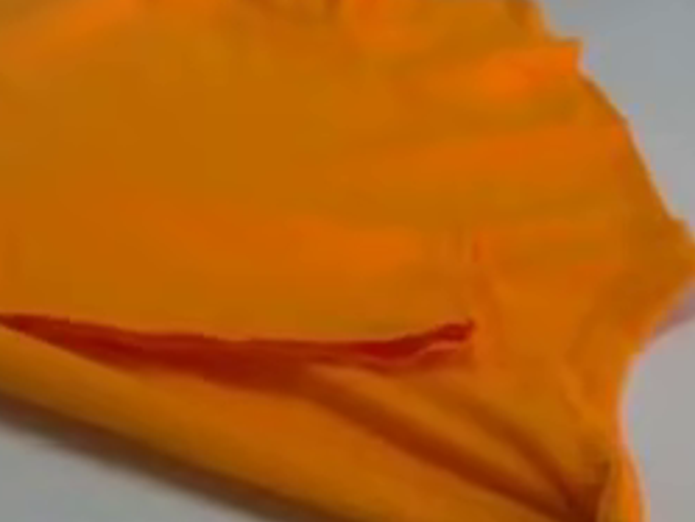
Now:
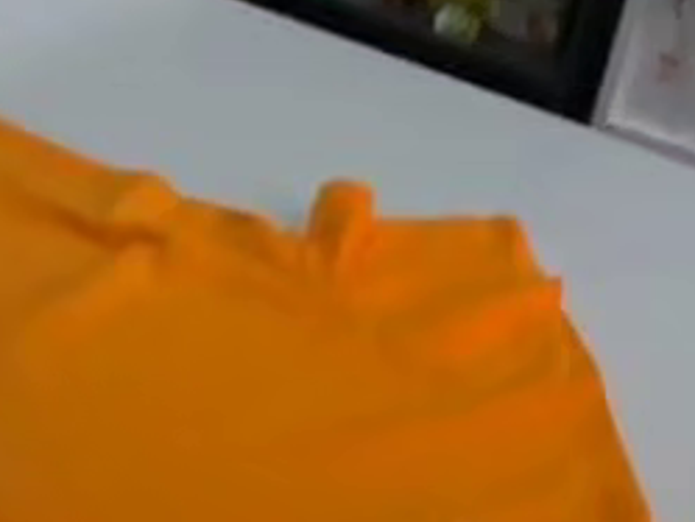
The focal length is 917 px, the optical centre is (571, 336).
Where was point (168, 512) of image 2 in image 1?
[30, 289]
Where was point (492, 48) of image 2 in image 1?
out of view
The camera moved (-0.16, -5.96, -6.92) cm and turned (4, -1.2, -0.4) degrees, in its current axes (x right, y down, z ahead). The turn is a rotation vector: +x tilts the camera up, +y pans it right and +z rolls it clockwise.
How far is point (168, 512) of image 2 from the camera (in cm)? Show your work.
Match in image 1: (30, 289)
Lens distortion: small
With the camera's turn undone = (30, 289) rotated by (-4, 1.2, 0.4) degrees = (56, 350)
Parallax in y = 350 − 512 = -162 px
Pixels from centre = 350 − 336 = 14 px
Depth = (focal length × move down − pixels from centre × move ahead) ÷ parallax = (917 × (-5.96) − 14 × (-6.92)) ÷ (-162) = (-5465.32 − (-96.88)) ÷ (-162) = -5368.44 ÷ (-162) = 33.1 cm
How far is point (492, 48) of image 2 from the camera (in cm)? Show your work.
Match in image 1: out of view, so can't triangulate
Depth ≈ 177.3 cm
